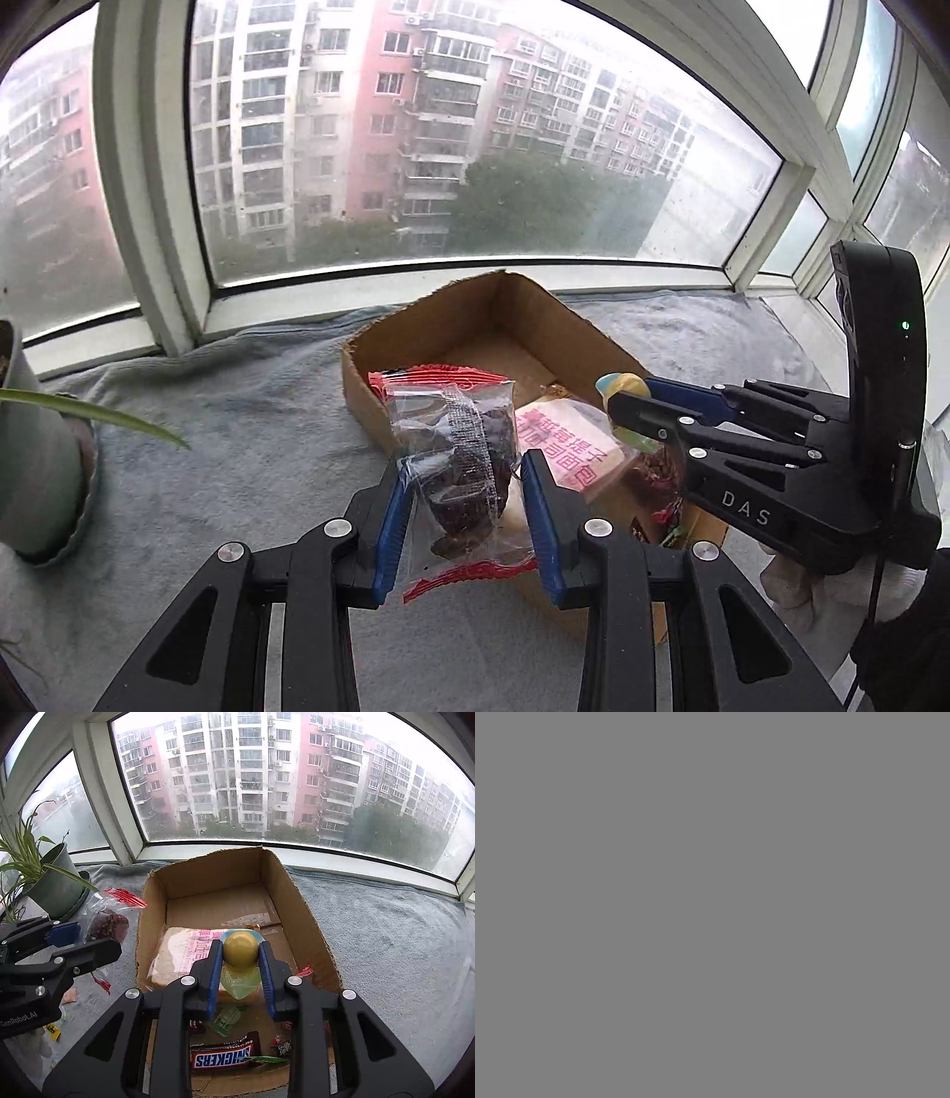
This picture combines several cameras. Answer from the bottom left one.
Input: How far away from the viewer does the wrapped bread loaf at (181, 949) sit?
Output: 17.0 centimetres
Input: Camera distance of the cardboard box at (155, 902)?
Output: 22.3 centimetres
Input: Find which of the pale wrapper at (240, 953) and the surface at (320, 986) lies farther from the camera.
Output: The surface at (320, 986)
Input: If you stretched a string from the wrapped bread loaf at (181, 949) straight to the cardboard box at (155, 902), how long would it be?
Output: 8.9 centimetres
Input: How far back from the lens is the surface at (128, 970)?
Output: 20.2 centimetres
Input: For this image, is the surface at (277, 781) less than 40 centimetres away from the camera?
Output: Yes
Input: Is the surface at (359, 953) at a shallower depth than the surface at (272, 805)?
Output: Yes
